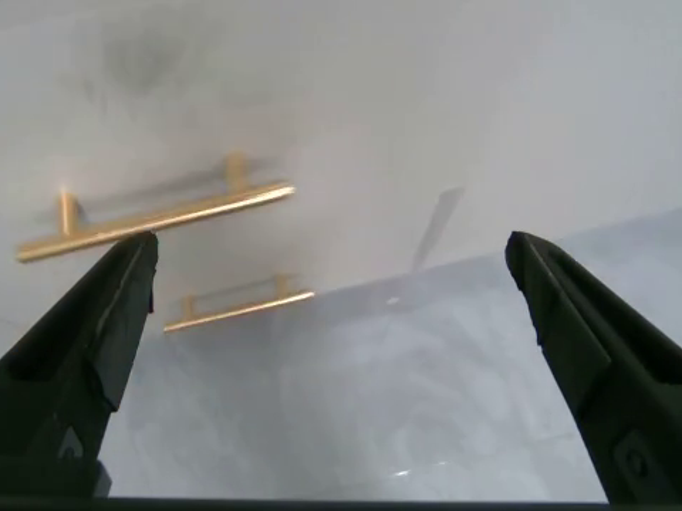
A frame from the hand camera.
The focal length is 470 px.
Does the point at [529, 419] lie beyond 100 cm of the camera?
no
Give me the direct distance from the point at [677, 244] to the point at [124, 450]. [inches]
33.5 in
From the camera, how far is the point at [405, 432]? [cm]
64.7 cm
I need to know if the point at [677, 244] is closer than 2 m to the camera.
yes
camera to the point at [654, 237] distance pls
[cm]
74.4 cm
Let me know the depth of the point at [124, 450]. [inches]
23.7 in
